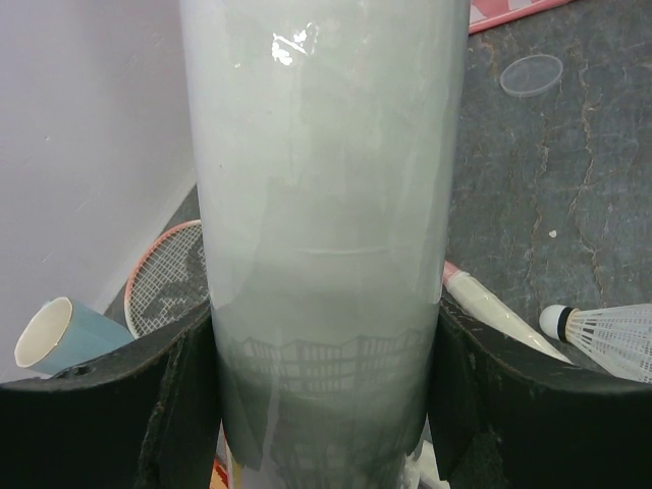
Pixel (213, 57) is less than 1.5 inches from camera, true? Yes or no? No
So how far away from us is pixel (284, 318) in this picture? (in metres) About 0.087 metres
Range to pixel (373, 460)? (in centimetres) About 10.2 centimetres
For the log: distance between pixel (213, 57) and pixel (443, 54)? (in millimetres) About 45 millimetres
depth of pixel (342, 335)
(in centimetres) About 8.7 centimetres
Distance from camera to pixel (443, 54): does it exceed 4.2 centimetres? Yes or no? Yes
